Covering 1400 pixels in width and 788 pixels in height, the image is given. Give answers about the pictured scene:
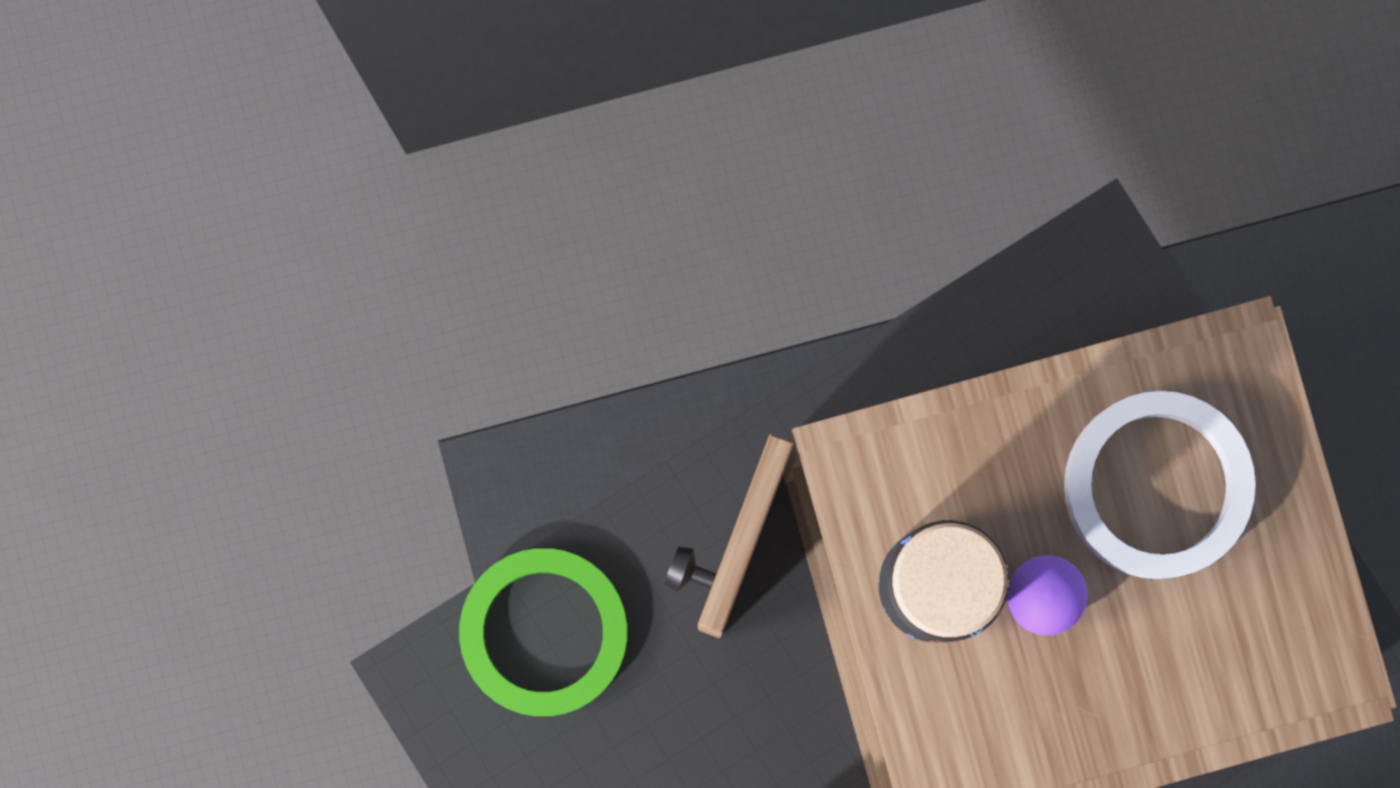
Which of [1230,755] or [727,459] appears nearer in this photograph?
[1230,755]

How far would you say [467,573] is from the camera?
3297 millimetres

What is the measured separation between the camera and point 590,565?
2377mm

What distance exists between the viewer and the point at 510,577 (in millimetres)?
2377

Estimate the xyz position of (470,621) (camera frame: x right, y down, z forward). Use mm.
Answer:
(-145, 143, 2375)

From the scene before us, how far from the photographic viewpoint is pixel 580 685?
2.372m

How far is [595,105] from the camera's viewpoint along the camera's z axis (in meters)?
3.326

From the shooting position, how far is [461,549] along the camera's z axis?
3.298 metres

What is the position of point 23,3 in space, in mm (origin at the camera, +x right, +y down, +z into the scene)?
(-598, -345, 3333)

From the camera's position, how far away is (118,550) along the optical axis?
3.298 metres

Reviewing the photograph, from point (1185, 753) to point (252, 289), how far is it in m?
1.461

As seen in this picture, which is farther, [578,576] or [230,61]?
[230,61]

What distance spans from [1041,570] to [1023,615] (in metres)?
0.026

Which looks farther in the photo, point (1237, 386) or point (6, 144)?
point (6, 144)

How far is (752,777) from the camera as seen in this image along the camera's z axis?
2392 millimetres

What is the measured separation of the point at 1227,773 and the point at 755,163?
1070 mm

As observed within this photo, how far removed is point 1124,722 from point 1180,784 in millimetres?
363
